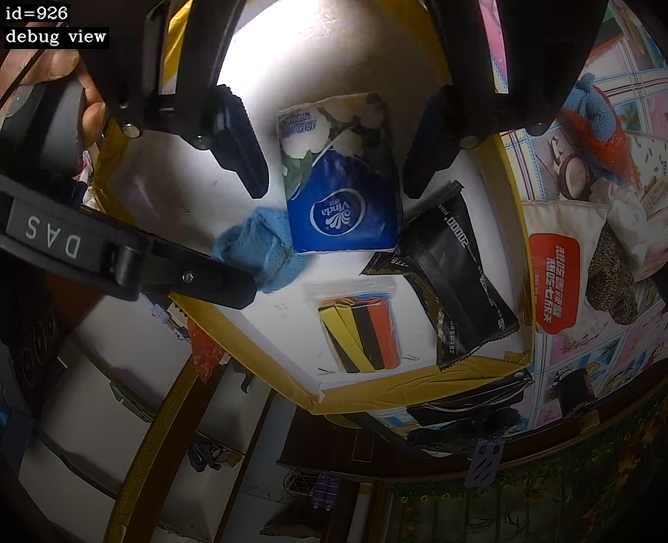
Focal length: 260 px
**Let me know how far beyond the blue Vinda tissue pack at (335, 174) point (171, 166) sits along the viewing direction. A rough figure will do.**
approximately 2 inches

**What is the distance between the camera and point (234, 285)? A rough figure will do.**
approximately 4 inches

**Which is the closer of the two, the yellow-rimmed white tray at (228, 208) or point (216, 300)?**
point (216, 300)

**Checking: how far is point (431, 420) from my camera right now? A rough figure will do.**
approximately 12 inches

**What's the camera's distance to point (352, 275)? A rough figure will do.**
approximately 7 inches

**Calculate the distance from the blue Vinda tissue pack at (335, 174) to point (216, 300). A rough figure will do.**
approximately 3 inches

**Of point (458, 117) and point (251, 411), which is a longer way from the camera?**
point (251, 411)

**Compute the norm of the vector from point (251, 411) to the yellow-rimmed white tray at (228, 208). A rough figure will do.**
approximately 49 inches

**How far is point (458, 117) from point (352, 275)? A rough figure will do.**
approximately 5 inches

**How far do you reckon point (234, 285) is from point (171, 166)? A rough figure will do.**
approximately 5 inches

